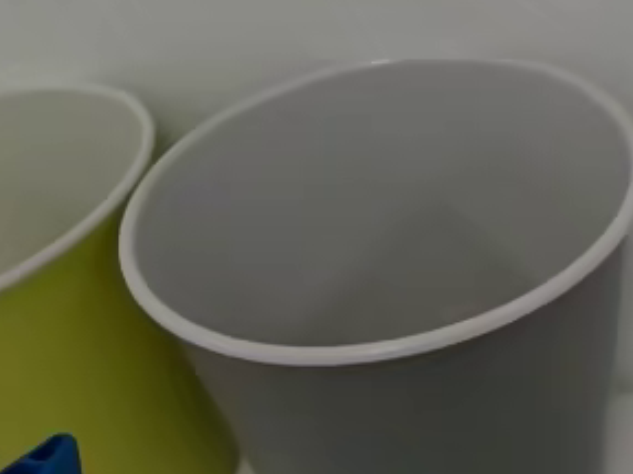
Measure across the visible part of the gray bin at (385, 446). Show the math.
Real span ≈ 17.5 cm
Opposite edges: (152, 314), (607, 376)
Span in the image = sqrt((607 - 152)^2 + (376 - 314)^2) = 459 px
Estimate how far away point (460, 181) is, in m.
0.438
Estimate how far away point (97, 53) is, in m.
0.460
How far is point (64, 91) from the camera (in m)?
0.465
